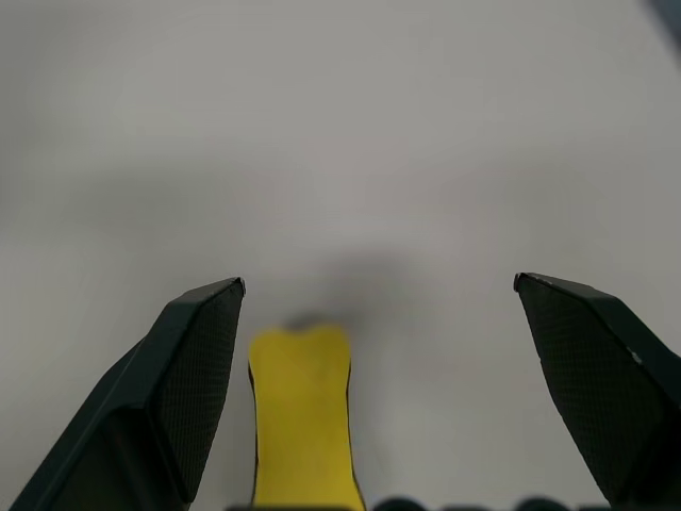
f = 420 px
Question: Quick one: the spot at pixel (234, 286) or the spot at pixel (395, 363), which is farther out from the camera?
Answer: the spot at pixel (395, 363)

Question: Of the spot at pixel (170, 328) and the spot at pixel (370, 447), which sits deeper in the scene?
Answer: the spot at pixel (370, 447)

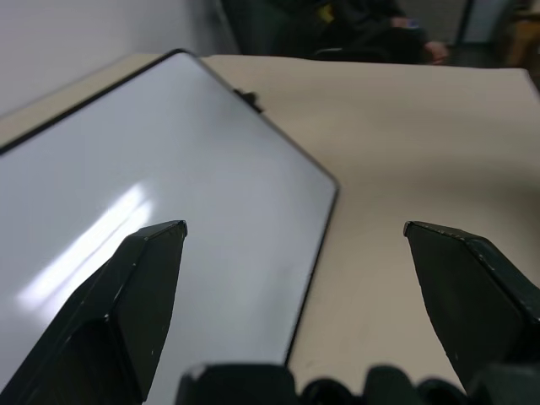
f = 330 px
Question: Quick one: the spot at pixel (130, 89) or the spot at pixel (475, 294), which is farther out from the camera?
Answer: the spot at pixel (130, 89)

Question: Of the spot at pixel (102, 299) and the spot at pixel (98, 103), which sits deeper in the scene?
Answer: the spot at pixel (98, 103)

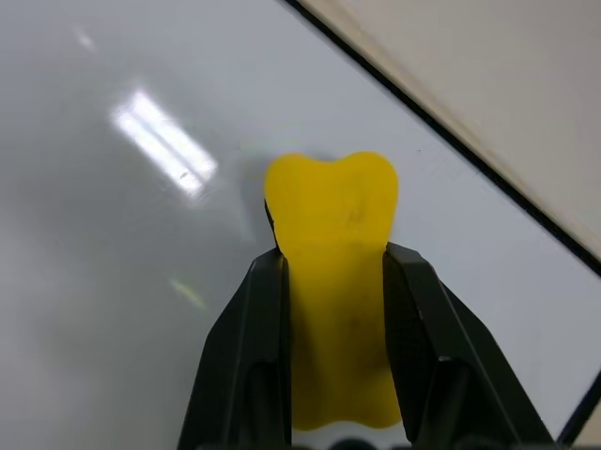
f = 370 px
Question: Quick one: the spot at pixel (398, 275) or the spot at pixel (476, 167), which is farther out from the camera?
Answer: the spot at pixel (476, 167)

Question: Of the spot at pixel (300, 37) and the spot at pixel (197, 375), which sits deeper in the scene?
Answer: the spot at pixel (300, 37)

